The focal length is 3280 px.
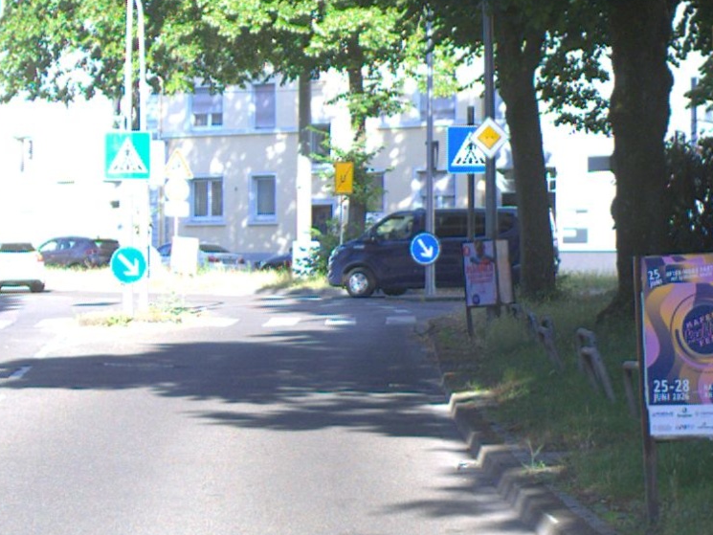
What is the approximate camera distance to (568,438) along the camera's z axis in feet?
69.9

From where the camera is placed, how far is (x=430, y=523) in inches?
658

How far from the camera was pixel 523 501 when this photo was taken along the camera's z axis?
18167 millimetres

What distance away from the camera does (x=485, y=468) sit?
20.6 metres

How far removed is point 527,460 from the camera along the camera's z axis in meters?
20.0

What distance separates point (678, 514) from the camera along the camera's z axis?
51.7 ft

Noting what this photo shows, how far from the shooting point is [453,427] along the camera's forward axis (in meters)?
24.9

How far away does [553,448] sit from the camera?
2069cm

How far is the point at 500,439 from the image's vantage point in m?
23.3
